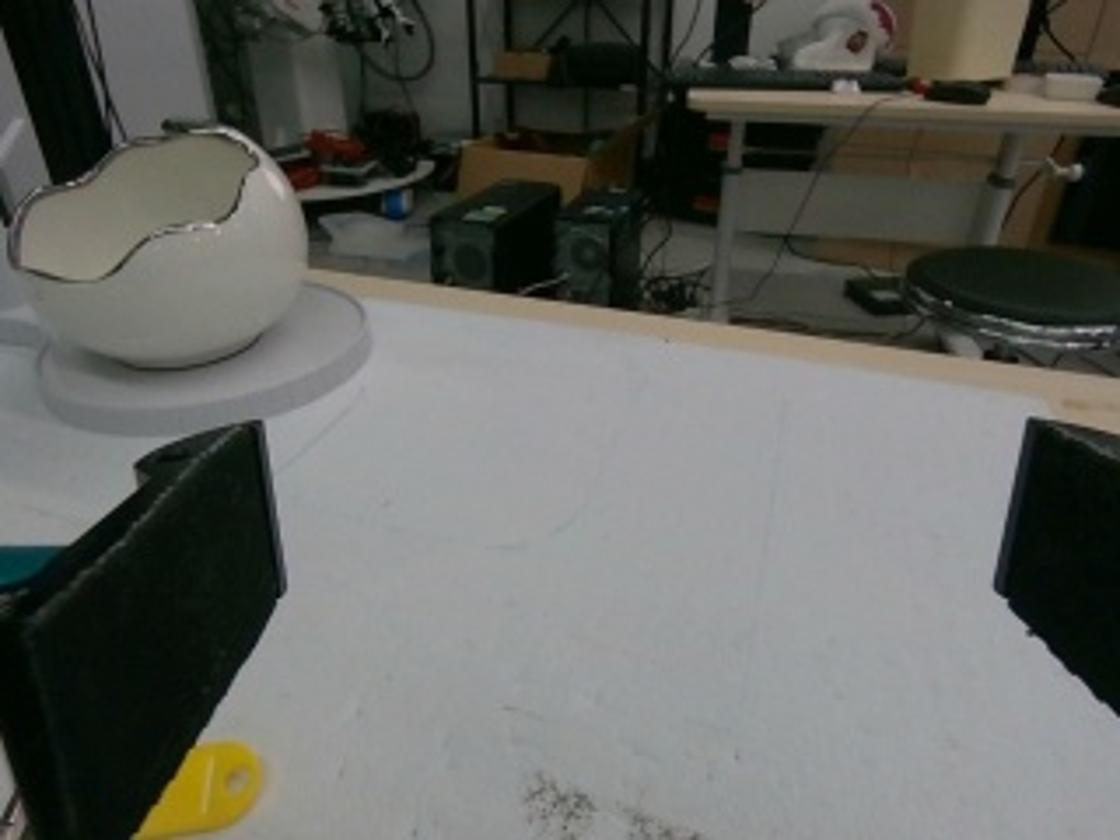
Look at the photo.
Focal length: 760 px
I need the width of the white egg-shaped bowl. 0.127 m
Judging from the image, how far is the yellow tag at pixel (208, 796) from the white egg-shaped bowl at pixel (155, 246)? 0.227 m
